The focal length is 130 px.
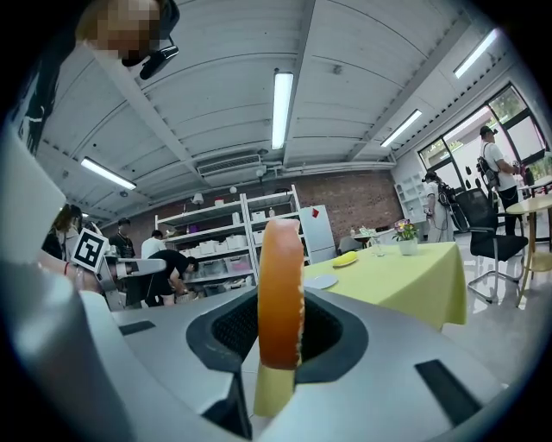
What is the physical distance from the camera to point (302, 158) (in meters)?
3.094

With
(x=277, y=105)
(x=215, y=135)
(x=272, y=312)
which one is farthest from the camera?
(x=215, y=135)

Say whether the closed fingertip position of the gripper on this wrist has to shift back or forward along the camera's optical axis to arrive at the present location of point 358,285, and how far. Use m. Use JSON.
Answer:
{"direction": "forward", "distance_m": 0.241}

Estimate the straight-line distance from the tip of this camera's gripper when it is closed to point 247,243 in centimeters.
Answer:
220.6

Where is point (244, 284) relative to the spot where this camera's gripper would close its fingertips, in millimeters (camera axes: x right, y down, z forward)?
(-536, 946, 1843)

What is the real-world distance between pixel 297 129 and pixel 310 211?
159.8 cm

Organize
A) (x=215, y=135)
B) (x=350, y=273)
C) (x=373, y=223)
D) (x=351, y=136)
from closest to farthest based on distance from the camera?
(x=350, y=273), (x=215, y=135), (x=351, y=136), (x=373, y=223)

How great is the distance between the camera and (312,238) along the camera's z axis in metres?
2.371

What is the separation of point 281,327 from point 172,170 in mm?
3423

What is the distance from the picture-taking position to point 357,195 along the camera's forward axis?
327.0 centimetres

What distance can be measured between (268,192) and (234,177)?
0.884 meters

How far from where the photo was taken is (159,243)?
5.842 ft

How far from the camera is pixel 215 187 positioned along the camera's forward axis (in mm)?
2901

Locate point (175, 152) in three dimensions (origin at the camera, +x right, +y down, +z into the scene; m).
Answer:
(-1.698, -1.162, 1.668)

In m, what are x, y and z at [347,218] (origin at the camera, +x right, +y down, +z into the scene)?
(1.785, -0.096, 3.139)

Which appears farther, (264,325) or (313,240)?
(313,240)

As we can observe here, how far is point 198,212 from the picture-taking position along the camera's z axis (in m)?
2.295

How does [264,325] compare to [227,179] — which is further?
[227,179]

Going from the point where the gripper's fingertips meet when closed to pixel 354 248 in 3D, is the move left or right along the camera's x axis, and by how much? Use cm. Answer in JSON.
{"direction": "right", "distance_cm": 145.6}

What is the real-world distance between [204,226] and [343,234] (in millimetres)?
3356

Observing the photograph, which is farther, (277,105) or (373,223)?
(373,223)

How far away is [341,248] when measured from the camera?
2.292 metres

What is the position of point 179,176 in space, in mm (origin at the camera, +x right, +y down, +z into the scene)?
(-2311, -1082, 2540)

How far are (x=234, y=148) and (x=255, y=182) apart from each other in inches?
41.42

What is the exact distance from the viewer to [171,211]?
2.887 meters

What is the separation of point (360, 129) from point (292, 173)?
6.054ft

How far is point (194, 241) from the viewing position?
2.678m
